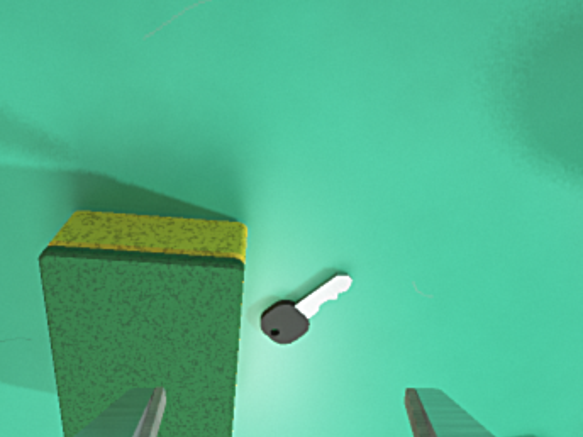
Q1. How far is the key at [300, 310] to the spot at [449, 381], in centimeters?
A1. 8.2 cm

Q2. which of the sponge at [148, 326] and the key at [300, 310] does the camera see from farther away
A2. The key

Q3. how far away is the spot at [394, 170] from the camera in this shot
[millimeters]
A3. 176 mm

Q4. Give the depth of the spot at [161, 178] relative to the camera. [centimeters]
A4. 17.4 cm

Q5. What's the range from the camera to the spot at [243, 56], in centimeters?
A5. 15.7 cm

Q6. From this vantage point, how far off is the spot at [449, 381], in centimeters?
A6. 22.4 cm

